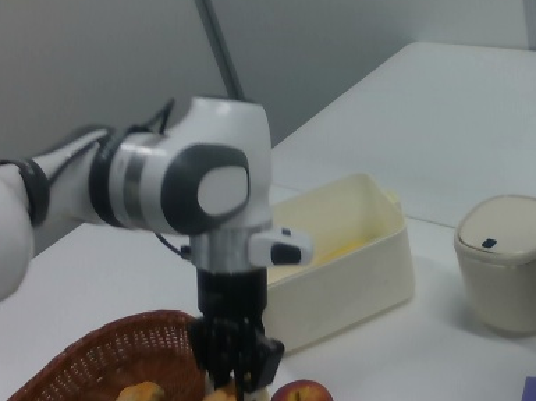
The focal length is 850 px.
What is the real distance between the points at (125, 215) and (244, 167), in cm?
12.0
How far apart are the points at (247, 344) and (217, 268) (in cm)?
9.4
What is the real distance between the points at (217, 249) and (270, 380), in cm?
16.2
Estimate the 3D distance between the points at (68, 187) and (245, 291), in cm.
20.8
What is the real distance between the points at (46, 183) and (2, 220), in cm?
18.5
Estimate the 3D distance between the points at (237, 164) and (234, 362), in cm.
23.3
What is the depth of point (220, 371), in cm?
95.8
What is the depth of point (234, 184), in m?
0.812
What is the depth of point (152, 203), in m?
0.767
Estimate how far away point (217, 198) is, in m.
0.795
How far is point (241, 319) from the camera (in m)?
0.895
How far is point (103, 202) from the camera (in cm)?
79.7
